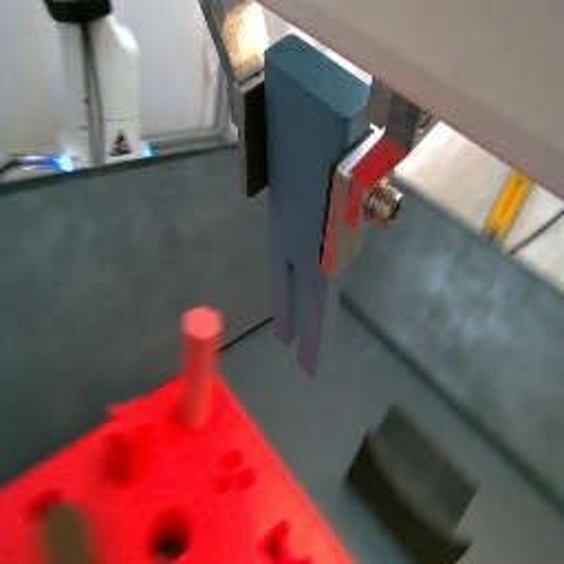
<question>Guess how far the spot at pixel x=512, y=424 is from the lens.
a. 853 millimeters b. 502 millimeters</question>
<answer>b</answer>
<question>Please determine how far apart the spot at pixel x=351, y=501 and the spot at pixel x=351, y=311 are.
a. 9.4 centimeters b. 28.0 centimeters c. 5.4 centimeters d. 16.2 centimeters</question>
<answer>b</answer>
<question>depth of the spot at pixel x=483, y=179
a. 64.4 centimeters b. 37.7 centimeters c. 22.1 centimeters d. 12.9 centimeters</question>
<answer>a</answer>
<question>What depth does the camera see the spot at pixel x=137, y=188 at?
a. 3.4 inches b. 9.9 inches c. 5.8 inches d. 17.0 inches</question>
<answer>d</answer>
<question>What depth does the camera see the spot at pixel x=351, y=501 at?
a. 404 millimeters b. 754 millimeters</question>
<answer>a</answer>
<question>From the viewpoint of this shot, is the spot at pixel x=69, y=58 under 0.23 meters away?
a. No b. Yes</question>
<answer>a</answer>
